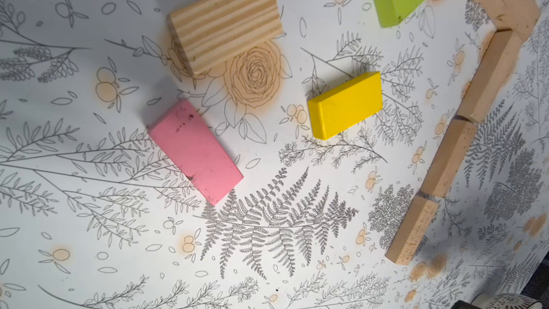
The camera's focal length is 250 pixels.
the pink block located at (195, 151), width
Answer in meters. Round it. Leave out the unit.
0.03
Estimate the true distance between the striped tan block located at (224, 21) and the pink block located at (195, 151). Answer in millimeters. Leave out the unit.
68
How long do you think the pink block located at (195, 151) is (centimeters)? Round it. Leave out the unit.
6
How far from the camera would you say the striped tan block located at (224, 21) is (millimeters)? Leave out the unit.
131
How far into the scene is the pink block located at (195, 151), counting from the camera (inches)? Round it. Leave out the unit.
6
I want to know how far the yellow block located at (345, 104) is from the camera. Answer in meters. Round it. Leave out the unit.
0.18
